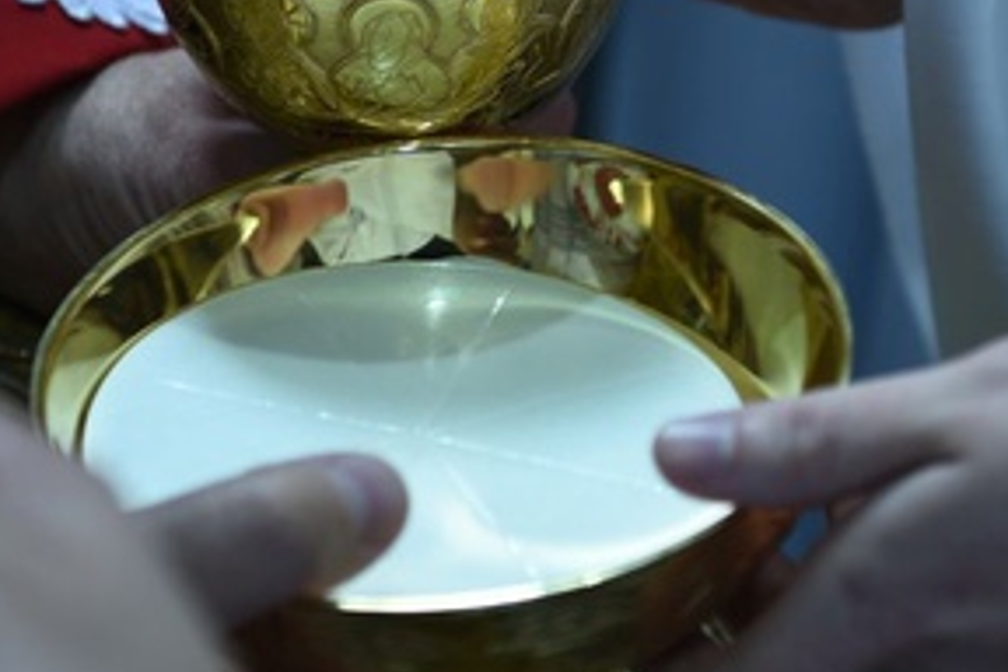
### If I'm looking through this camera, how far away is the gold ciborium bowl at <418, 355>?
33.8 inches

